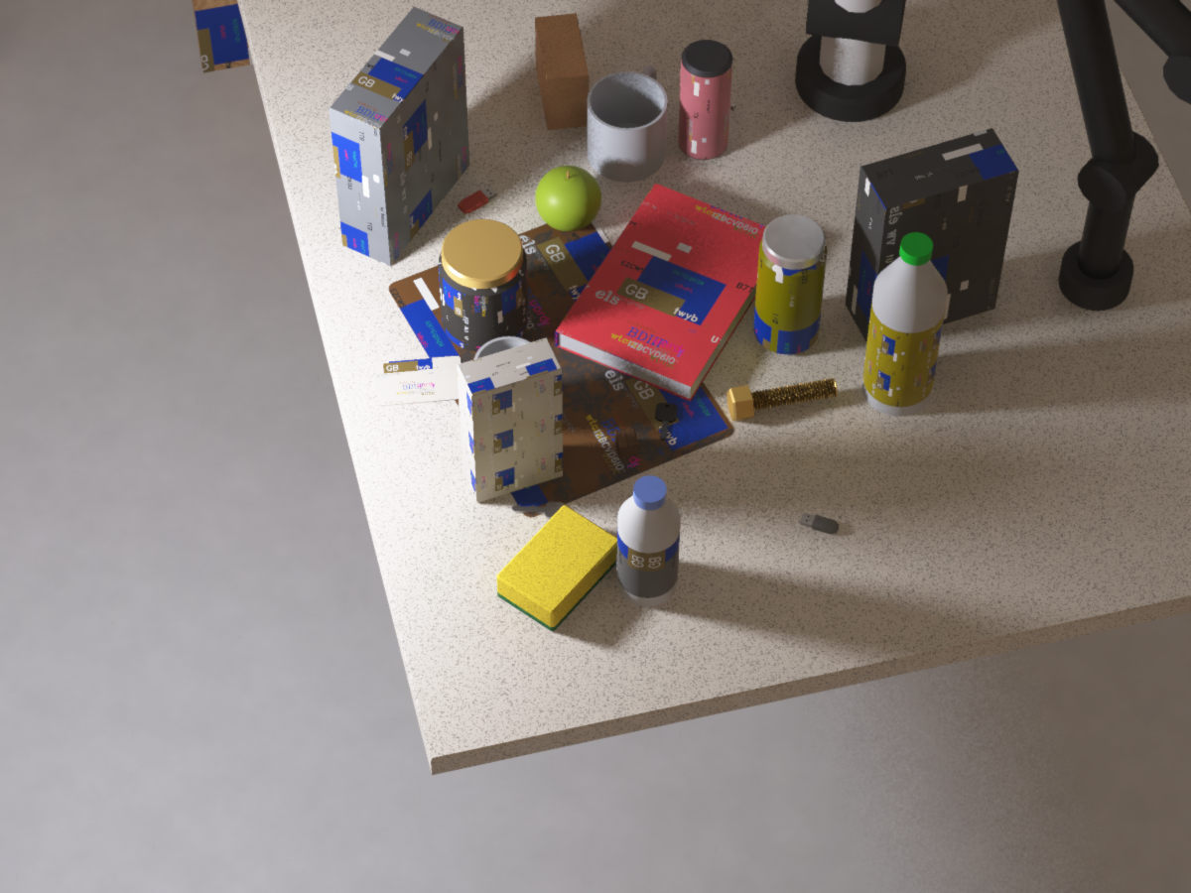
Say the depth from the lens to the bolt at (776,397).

I'd estimate 9.7 feet.

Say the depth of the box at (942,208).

I'd estimate 9.5 feet.

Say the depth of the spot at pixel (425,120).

I'd estimate 9.9 feet.

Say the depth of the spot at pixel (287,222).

I'd estimate 13.6 feet.

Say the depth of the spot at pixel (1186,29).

I'd estimate 9.0 feet.

